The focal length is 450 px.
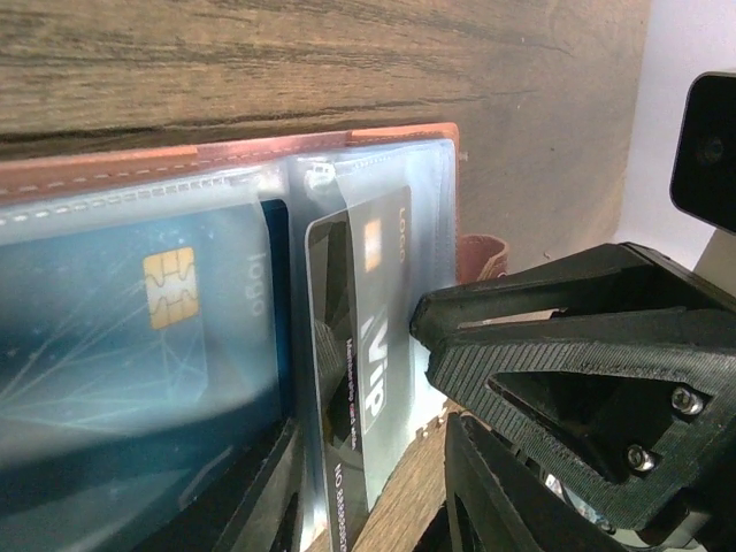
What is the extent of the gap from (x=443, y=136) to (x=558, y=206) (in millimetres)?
183

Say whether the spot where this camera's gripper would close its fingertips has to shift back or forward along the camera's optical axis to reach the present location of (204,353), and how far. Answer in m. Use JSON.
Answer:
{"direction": "back", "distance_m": 0.023}

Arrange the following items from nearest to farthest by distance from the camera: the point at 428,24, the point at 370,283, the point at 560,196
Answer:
the point at 370,283, the point at 428,24, the point at 560,196

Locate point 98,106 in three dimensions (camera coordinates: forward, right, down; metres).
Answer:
(0.064, -0.039, -0.025)

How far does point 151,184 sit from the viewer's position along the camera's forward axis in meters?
0.061

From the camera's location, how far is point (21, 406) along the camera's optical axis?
51 mm

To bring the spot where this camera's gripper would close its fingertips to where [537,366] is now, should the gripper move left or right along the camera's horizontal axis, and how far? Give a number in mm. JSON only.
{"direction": "right", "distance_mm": 41}

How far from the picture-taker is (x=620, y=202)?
55.0 cm

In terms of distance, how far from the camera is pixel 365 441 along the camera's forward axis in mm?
116

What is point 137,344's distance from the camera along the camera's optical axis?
6.2cm

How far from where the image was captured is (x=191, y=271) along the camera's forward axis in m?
0.067

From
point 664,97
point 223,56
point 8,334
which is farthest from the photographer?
point 664,97

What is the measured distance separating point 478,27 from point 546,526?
0.523 feet

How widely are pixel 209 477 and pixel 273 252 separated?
41 millimetres

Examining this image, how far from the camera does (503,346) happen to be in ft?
0.365

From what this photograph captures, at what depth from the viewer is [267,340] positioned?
0.275 feet

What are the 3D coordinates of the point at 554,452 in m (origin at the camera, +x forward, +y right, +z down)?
(0.123, 0.050, 0.047)

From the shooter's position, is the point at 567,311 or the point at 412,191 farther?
the point at 567,311

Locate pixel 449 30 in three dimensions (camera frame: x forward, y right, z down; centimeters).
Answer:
(14.2, 2.4, -7.9)

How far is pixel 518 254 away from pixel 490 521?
7.58 inches

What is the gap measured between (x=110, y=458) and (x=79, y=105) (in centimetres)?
4.9

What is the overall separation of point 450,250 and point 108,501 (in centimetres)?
11.4

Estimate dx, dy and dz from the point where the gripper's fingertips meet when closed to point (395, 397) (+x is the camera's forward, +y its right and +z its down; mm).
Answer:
(36, 6, -1)

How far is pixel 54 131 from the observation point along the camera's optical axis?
60 millimetres

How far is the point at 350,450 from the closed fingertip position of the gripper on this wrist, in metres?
0.017

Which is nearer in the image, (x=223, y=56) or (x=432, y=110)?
(x=223, y=56)
